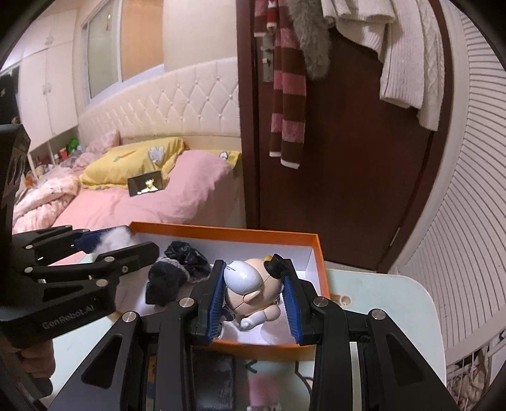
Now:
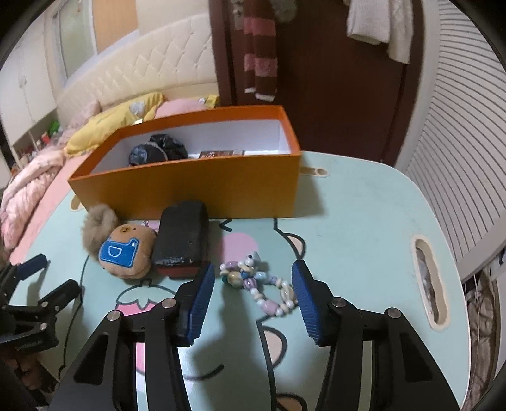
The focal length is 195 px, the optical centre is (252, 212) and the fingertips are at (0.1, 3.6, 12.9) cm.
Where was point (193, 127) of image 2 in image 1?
[219, 243]
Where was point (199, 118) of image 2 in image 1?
[227, 235]
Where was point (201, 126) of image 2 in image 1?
[228, 244]
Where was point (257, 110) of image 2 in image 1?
[290, 233]
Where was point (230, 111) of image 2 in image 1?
[262, 233]
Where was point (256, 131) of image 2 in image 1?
[286, 253]
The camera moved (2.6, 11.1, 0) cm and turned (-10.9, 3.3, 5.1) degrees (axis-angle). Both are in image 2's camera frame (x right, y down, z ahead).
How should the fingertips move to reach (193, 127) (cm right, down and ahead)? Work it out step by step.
Same point in image 1: (219, 243)
Lens distortion: too large to triangulate
Depth by eye ≈ 24.7 cm
Right of the camera ≈ -8.3 cm
Down from the camera ≈ -11.8 cm
Offset = (right, down, depth) - fingertips = (-8.3, -11.8, 24.7) - (0.1, 3.6, 12.9) = (-8.4, -15.4, 11.8) cm
Between the fingers? no
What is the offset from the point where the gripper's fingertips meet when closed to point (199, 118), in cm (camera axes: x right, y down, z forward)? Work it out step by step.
Same point in image 1: (227, 235)
Lens distortion: too large to triangulate
Depth by eye ≈ 23.8 cm
Right of the camera ≈ -7.2 cm
Down from the camera ≈ -12.8 cm
Offset = (right, down, depth) - fingertips = (-7.2, -12.8, 23.8) - (0.1, 3.6, 12.9) = (-7.3, -16.4, 10.9) cm
Between the fingers? no
